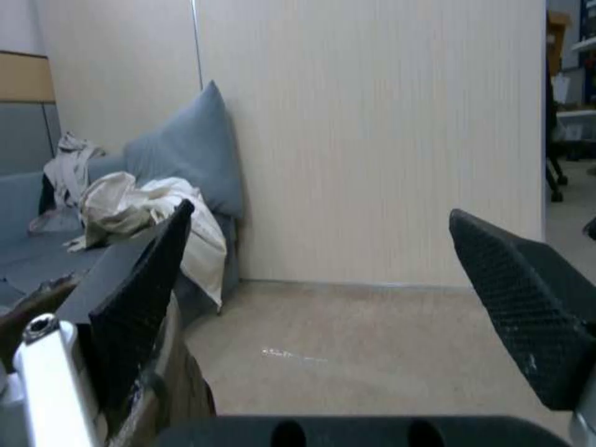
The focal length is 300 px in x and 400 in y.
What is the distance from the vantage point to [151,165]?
1.380 m

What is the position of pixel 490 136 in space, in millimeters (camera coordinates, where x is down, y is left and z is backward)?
(-202, -604, -958)

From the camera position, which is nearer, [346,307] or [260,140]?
[346,307]

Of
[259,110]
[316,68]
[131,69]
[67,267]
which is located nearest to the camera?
[67,267]

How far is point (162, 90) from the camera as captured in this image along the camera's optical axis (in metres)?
1.488

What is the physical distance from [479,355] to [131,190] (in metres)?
1.298

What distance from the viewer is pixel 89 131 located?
1.800 meters

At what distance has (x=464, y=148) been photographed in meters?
0.992

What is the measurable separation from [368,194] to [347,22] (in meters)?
0.467

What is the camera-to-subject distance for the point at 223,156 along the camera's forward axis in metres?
1.271

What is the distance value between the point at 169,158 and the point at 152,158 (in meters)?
0.115

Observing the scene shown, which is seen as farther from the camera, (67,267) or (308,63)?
(308,63)

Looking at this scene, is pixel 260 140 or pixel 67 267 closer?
pixel 67 267

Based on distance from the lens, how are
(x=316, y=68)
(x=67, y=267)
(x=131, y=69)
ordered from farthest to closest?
(x=131, y=69) > (x=316, y=68) > (x=67, y=267)

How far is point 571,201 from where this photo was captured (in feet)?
5.652

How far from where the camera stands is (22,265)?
1024mm

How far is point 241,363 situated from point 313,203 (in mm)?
550

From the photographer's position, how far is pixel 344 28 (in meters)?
1.081

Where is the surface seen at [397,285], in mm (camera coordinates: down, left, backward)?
(184, -373, -1163)

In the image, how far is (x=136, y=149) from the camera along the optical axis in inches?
56.34

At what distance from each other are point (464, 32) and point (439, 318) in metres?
0.672

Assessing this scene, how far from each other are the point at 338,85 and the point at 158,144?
2.674ft

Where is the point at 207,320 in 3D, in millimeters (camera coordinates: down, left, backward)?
(285, 356, -1172)
